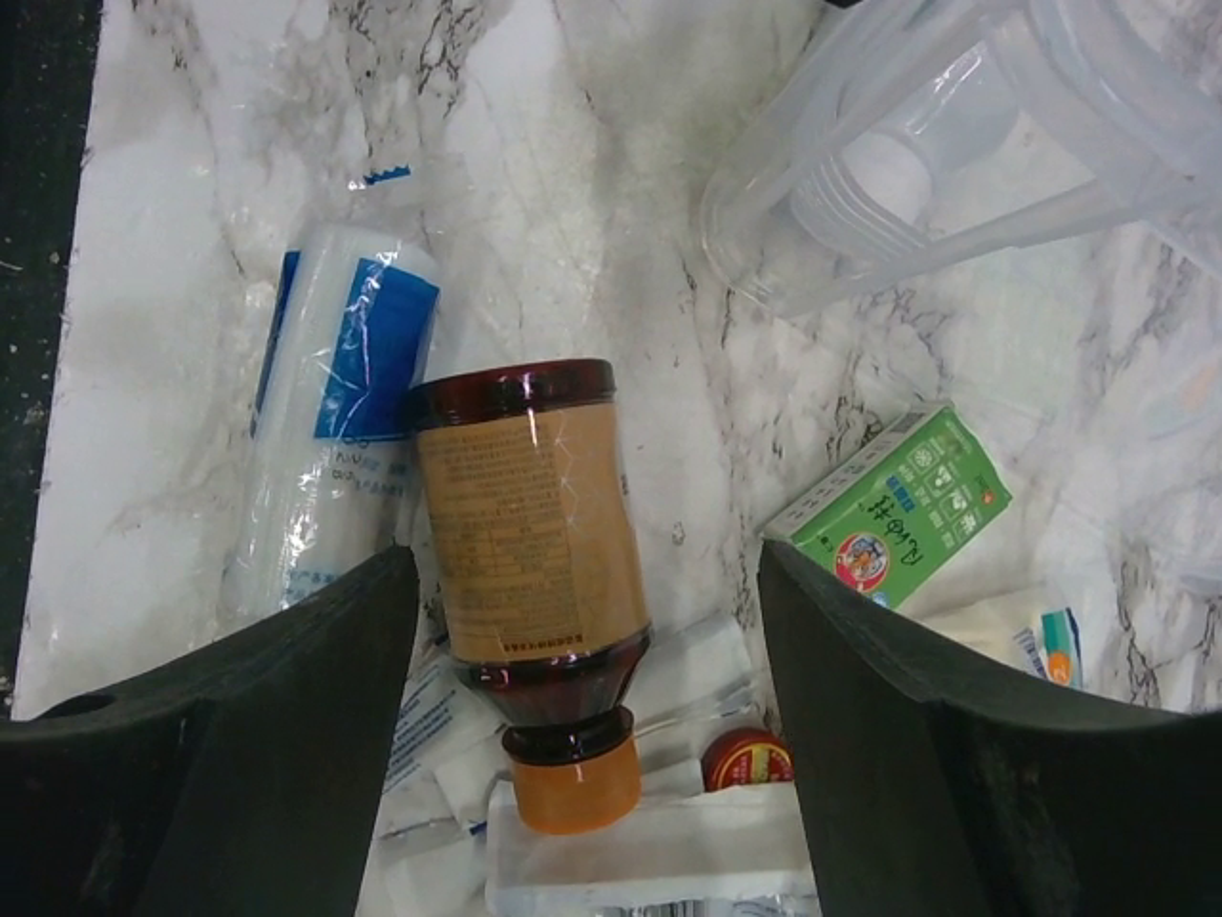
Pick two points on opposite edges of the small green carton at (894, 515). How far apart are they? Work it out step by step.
True size ≈ 3.6 cm
Edge pixels: (850, 461), (938, 569)
Apparent size = √((938 - 850)² + (569 - 461)²) = 139 px
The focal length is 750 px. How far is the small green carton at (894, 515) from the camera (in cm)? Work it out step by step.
Depth = focal length × true size / apparent size = 750 × 3.6 / 139 = 19.4 cm
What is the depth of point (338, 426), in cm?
15.0
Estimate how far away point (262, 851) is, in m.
0.084
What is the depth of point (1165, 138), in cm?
8.5
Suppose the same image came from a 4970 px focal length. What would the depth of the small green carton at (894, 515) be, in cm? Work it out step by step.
Depth = focal length × true size / apparent size = 4970 × 3.6 / 139 = 128.7 cm
